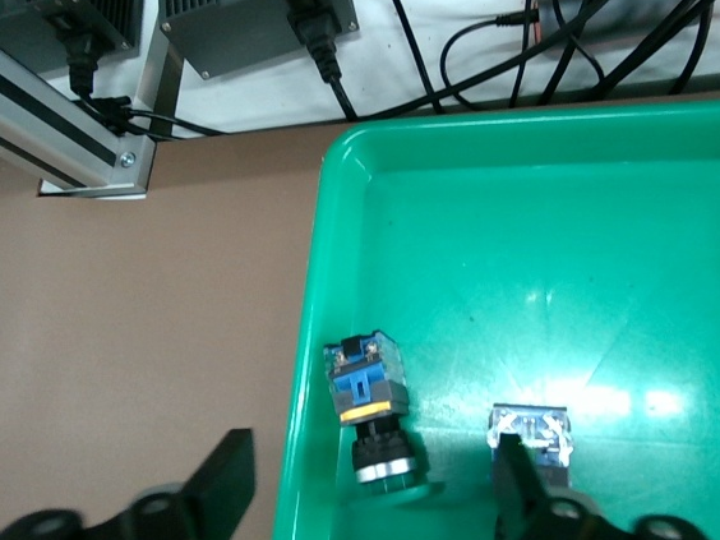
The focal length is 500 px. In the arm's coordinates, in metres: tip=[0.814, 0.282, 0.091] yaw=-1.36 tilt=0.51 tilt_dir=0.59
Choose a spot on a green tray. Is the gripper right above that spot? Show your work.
Green tray: at (608, 263)
Going straight down, the gripper lands at: (417, 451)
Error right in the image: about 0.100 m
Error up in the image: about 0.092 m
Image right, in the arm's axes = (cos(yaw), sin(yaw)) = (cos(-1.36), sin(-1.36)) = (0.209, -0.978)
Image up, in the arm's axes = (-sin(yaw), cos(yaw)) = (0.978, 0.209)
Move = error right * image right + error up * image up = 0.100 * (0.209, -0.978) + 0.092 * (0.978, 0.209) = (0.111, -0.079) m
New position = tip + move = (0.814, 0.282) + (0.111, -0.079) = (0.925, 0.203) m
Distance to move = sqrt(0.111^2 + (-0.079)^2) = 0.136 m
Lined up (within 0.02 m)? 0.136 >= 0.02, so no
